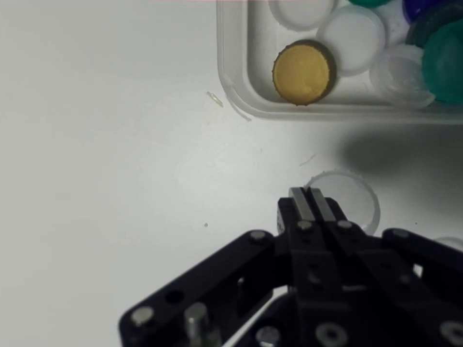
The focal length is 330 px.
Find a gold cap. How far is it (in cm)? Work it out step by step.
Position in the image: (301, 73)
Opposite edges: (275, 87), (333, 58)
Size in the image = sqrt((333 - 275)^2 + (87 - 58)^2) = 65 px
Actual size: about 3.9 cm
Distance = focal length * actual size / size in the image = 330 * 3.9 / 65 = 19.8 cm
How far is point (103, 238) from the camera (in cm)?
28.9
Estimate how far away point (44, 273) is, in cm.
31.4
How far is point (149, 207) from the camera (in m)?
0.27
